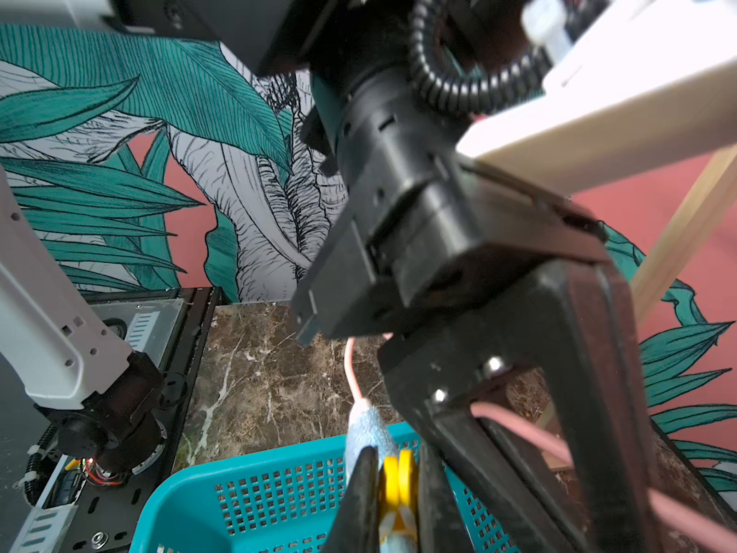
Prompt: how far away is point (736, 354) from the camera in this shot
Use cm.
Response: It's 37.6 cm away.

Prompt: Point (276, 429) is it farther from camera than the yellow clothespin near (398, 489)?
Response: yes

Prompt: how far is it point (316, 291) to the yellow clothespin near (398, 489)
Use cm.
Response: Around 5.1 cm.

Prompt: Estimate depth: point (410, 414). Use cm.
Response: 9.2 cm or so.

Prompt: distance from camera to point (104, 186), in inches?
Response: 20.8 in from the camera.

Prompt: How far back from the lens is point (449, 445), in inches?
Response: 3.3 in or so.

